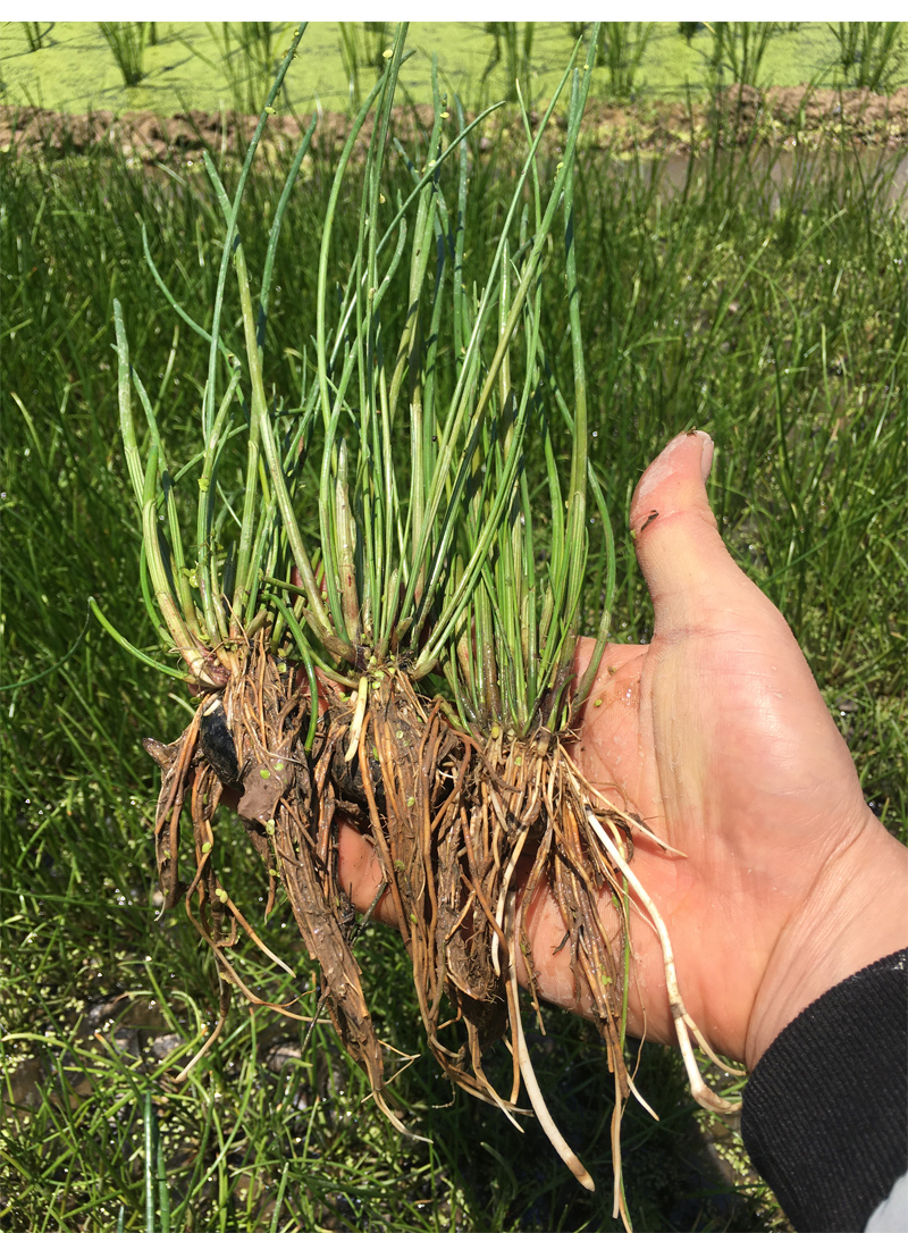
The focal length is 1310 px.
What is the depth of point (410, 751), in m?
0.342
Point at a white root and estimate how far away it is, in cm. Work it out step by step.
Position in the image: (671, 981)
Endpoints: (589, 808), (720, 1113)
Span in pixels = sqrt((720 - 589)^2 + (1113 - 808)^2) = 332 px
Physical span: about 8.6 cm
Distance = focal length * physical span / span in pixels = 1310 * 8.6 / 332 = 33.9 cm
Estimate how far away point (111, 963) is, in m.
0.438
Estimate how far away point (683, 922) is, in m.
0.365
